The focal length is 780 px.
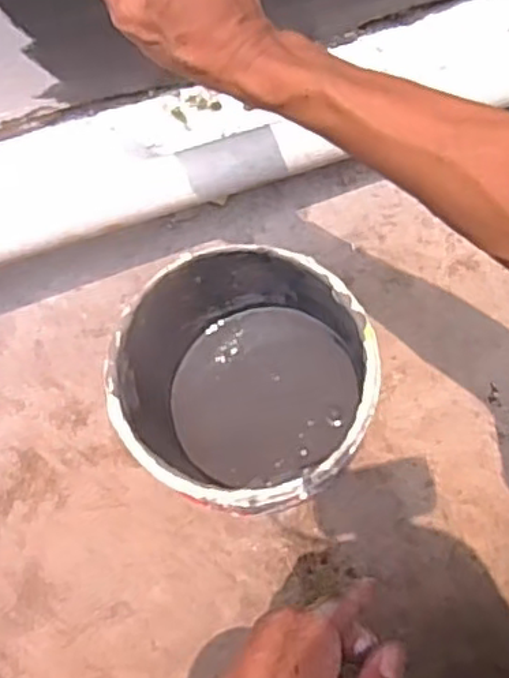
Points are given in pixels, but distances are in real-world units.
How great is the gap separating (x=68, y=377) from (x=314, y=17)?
40.4cm

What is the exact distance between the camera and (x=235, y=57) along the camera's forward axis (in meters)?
0.408

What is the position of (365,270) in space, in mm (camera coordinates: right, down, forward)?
(104, -65, 719)

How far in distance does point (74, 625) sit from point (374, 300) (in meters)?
0.379

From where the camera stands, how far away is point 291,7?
2.209 ft

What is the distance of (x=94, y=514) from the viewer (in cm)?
70.6

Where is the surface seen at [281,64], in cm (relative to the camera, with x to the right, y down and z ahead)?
(1.5, -14.6, 40.4)

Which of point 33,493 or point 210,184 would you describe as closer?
point 210,184

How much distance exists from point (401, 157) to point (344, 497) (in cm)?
36.8

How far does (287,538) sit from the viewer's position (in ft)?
2.211

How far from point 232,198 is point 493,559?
0.400 metres

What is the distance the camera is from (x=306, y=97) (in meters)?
0.398

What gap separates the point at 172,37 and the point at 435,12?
17.48 inches

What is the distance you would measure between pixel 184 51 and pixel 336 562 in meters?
0.433

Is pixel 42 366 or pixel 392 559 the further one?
pixel 42 366

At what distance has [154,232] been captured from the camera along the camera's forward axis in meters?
0.751

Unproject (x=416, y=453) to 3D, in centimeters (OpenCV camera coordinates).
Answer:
(14.2, 9.8, 67.7)

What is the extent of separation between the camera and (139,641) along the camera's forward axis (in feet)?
2.229

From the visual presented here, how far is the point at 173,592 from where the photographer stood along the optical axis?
684 millimetres

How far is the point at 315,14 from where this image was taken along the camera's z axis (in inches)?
27.45
